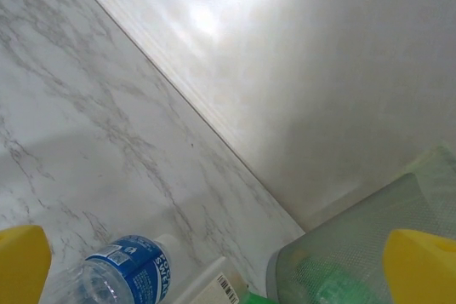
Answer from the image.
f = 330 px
To bring the tool in line with the blue-labelled bottle located at (124, 275), nudge it left.
Ignoring sideways offset, the blue-labelled bottle located at (124, 275) is ahead of the fingertips along the gripper's axis by 9.3 cm.
